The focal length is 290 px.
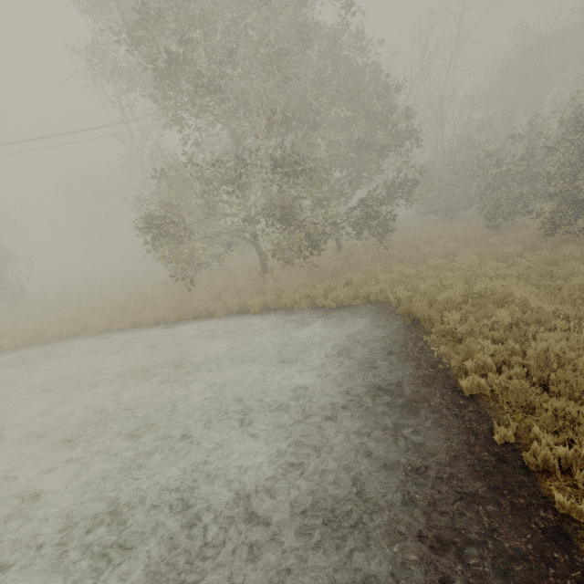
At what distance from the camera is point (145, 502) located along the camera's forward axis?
185 inches

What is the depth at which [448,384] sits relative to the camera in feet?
18.9

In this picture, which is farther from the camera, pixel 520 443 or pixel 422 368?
pixel 422 368

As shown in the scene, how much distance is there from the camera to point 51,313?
1838 centimetres

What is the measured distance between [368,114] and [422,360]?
12.8 meters

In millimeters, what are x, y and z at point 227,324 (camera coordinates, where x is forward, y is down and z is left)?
(11633, 1291, 2563)

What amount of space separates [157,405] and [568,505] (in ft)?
25.2

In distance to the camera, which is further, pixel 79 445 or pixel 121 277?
pixel 121 277

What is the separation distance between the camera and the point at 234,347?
31.7ft

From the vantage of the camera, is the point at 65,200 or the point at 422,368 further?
the point at 65,200

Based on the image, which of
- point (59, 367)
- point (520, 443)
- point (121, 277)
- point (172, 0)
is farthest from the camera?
point (121, 277)

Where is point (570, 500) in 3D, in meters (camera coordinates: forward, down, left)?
(3.25, 2.32, -3.10)

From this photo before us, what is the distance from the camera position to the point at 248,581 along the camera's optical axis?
132 inches

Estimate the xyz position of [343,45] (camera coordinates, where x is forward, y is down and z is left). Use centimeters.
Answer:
(1450, -1226, -256)

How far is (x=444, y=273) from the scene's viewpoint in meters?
11.1

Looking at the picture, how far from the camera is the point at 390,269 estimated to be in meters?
13.4

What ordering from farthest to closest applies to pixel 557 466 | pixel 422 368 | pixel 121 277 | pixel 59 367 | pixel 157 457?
pixel 121 277, pixel 59 367, pixel 422 368, pixel 157 457, pixel 557 466

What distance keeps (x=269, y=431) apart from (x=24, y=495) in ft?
15.4

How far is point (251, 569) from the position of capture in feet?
11.4

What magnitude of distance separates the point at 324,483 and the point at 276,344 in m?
5.10

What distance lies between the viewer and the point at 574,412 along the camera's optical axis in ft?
13.4

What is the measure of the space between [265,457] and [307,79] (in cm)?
1539

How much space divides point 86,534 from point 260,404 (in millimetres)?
3372
